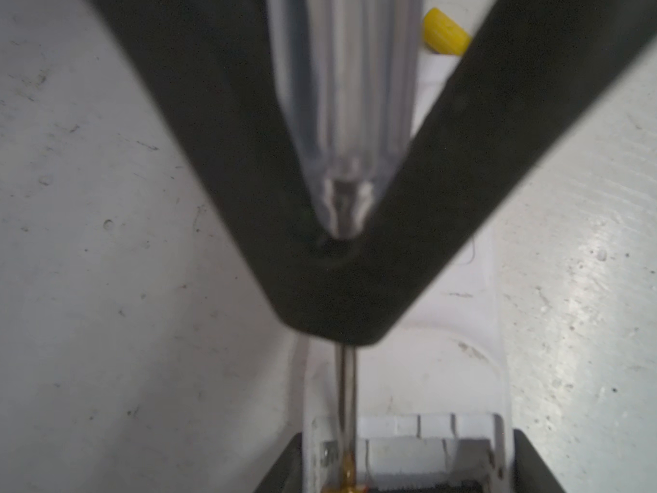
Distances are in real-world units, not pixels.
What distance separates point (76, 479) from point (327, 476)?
77 mm

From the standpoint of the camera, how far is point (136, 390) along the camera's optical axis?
0.114 metres

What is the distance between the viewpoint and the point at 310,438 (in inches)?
3.58

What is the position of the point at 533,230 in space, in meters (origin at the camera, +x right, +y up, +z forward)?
(0.069, 0.005, 0.099)

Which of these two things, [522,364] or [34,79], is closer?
[522,364]

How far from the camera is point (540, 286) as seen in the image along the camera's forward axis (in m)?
0.094

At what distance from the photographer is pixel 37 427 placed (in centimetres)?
11.9

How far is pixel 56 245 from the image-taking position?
0.134 metres

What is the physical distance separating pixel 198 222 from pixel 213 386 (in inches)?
2.04

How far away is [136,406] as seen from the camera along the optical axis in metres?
0.113

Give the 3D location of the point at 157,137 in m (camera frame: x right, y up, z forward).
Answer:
(-0.060, 0.037, 0.137)

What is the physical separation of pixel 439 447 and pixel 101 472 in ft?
0.333

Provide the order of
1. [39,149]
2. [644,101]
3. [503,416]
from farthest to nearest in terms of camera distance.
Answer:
[39,149] > [644,101] > [503,416]

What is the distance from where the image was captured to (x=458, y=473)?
8.3 centimetres

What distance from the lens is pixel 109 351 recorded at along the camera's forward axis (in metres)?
0.120

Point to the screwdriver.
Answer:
[343,99]

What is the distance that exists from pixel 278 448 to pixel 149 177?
0.098m

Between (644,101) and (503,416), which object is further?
(644,101)
